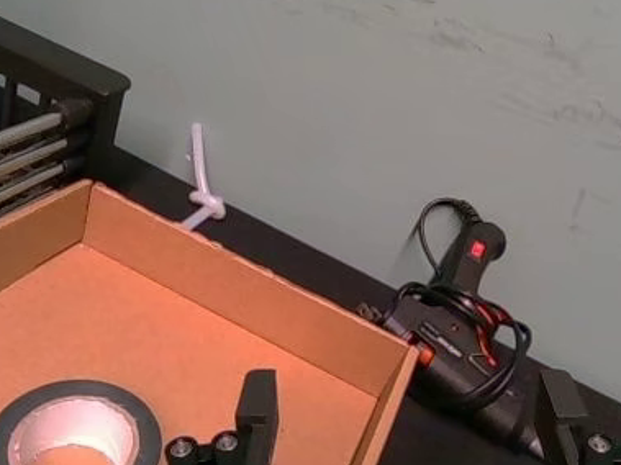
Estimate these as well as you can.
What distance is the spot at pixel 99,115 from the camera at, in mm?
353 mm
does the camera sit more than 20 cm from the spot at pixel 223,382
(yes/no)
yes
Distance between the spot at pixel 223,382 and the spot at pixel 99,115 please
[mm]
155 mm
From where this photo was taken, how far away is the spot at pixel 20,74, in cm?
36.1 cm
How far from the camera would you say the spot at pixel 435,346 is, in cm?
34.0 cm
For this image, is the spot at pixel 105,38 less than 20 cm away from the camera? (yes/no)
no
